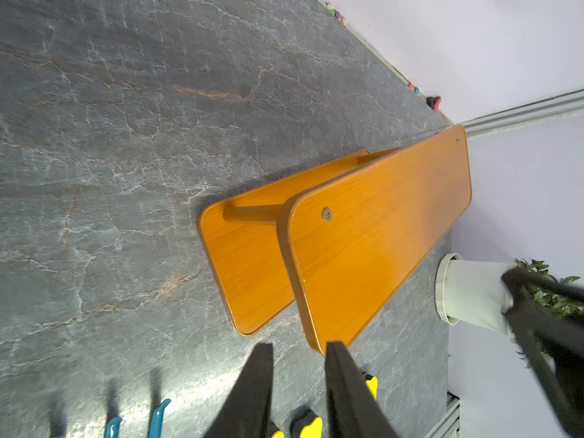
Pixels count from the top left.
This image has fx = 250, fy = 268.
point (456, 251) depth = 711 mm
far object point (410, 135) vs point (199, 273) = Point (410, 135)
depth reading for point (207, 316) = 243 mm
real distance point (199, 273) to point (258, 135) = 153 mm
